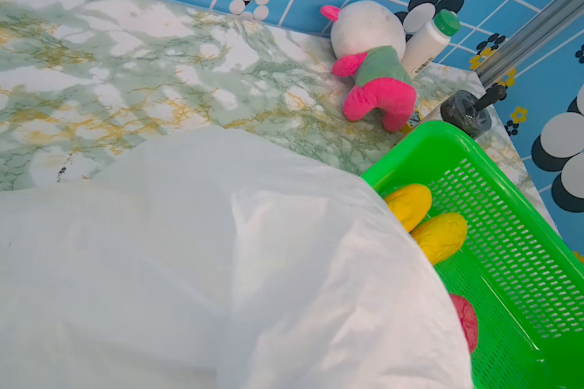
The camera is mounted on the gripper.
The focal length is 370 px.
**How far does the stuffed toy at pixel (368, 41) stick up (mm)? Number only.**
76

